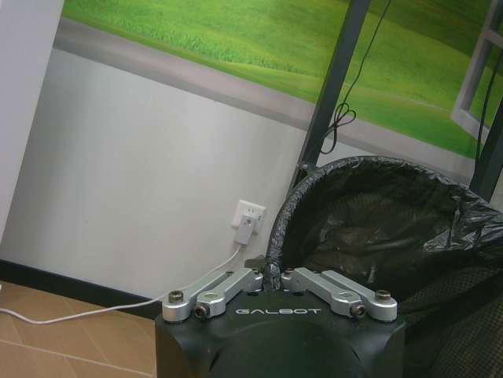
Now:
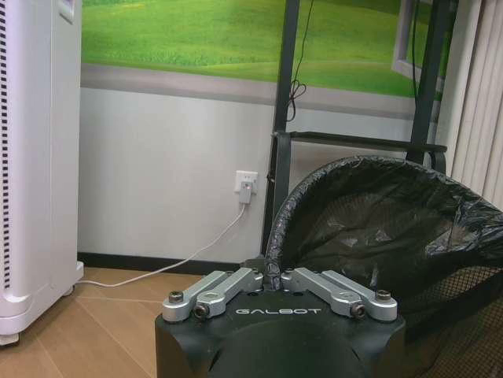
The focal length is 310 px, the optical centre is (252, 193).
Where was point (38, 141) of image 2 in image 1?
out of view
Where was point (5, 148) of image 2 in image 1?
out of view
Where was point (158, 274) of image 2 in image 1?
[112, 312]
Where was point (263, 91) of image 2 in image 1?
[295, 110]
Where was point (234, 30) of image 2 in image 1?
[275, 27]
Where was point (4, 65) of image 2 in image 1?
out of view
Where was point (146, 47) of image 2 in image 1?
[160, 21]
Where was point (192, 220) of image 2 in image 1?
[170, 251]
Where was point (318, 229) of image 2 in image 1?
moved
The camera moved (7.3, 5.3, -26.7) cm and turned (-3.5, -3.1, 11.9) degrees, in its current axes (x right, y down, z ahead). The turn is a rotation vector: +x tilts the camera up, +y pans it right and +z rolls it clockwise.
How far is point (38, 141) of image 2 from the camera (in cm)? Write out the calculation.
Same point in image 1: out of view, so can't triangulate
Depth ≈ 71.0 cm
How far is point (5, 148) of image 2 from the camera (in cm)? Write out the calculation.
Same point in image 1: out of view, so can't triangulate
Depth ≈ 64.3 cm
